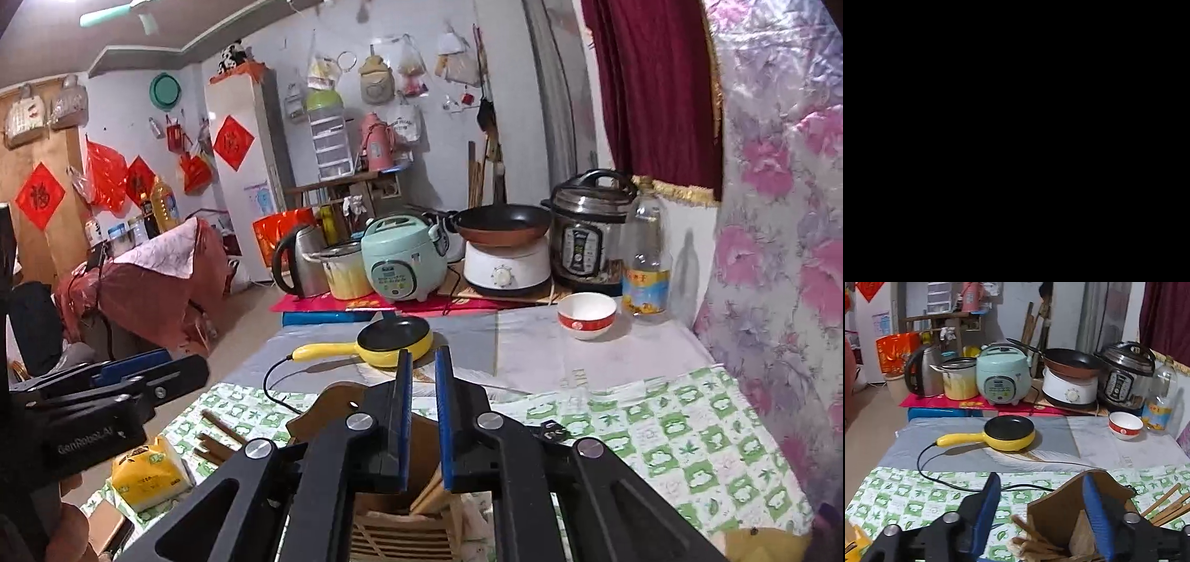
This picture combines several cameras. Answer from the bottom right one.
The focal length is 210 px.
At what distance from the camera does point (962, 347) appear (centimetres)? Point (962, 347) sits about 182 cm away.
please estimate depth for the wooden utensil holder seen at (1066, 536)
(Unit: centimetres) The depth is 26 cm.
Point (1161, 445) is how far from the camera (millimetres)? It's roughly 594 mm from the lens.
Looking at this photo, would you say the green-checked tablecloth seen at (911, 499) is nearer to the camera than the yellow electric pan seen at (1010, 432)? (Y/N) Y
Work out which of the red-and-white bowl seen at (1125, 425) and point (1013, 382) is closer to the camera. Should be the red-and-white bowl seen at (1125, 425).
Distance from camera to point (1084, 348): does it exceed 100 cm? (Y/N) Y
